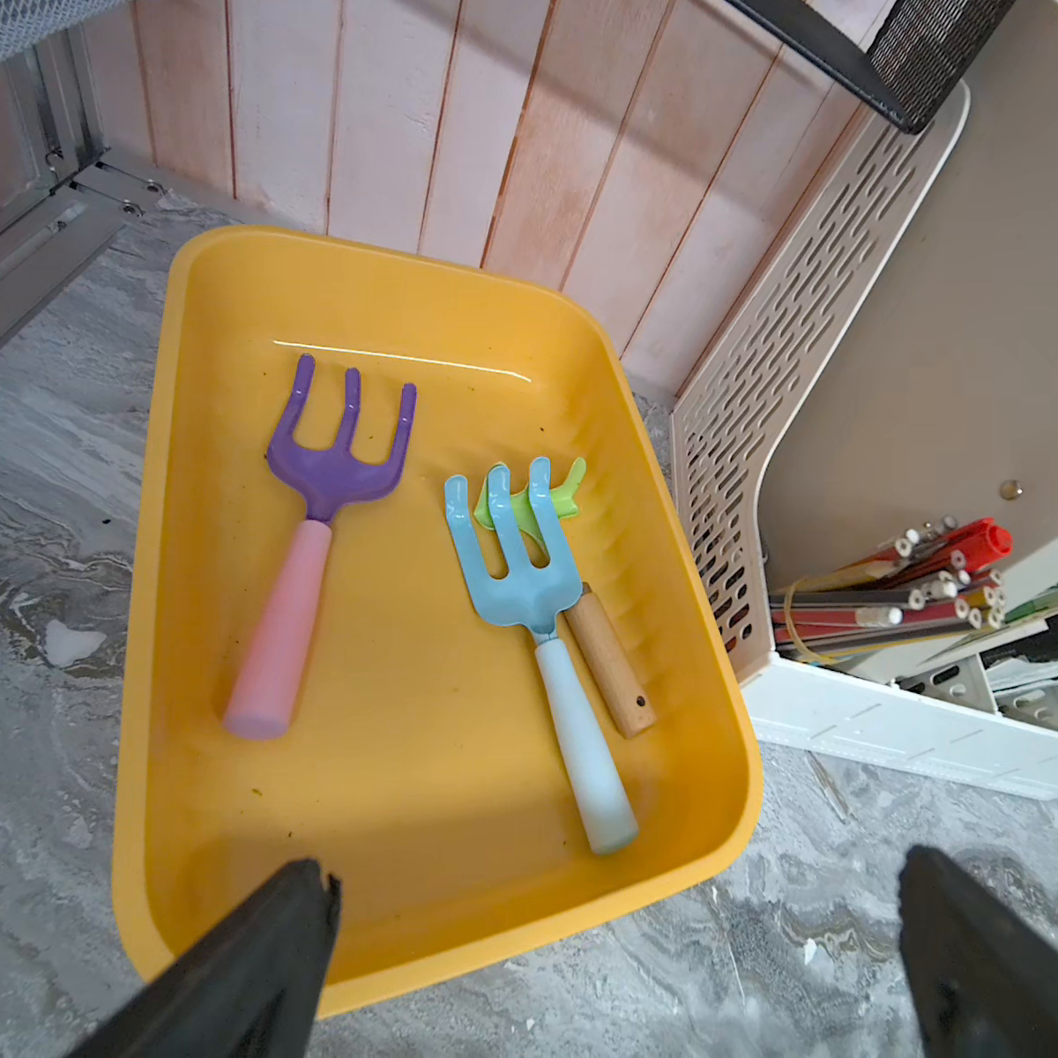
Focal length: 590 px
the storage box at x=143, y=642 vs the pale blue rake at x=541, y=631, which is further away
the pale blue rake

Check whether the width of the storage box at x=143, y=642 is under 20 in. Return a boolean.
true

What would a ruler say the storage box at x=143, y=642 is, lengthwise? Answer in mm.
349 mm

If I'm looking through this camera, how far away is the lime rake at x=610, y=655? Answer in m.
0.330 m

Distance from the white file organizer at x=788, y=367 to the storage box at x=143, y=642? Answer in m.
0.333 m

